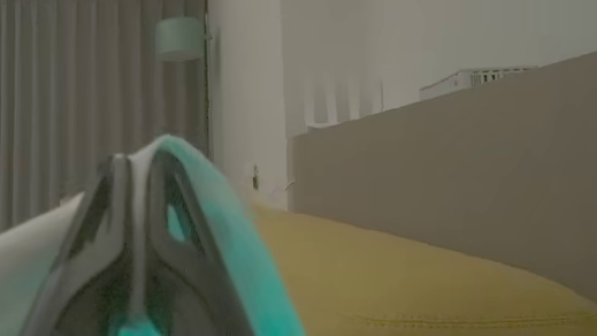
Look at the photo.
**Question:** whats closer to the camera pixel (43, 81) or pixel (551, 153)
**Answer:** Pixel (551, 153).

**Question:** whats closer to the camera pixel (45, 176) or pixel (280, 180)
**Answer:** Pixel (280, 180).

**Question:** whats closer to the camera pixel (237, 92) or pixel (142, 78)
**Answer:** Pixel (237, 92).

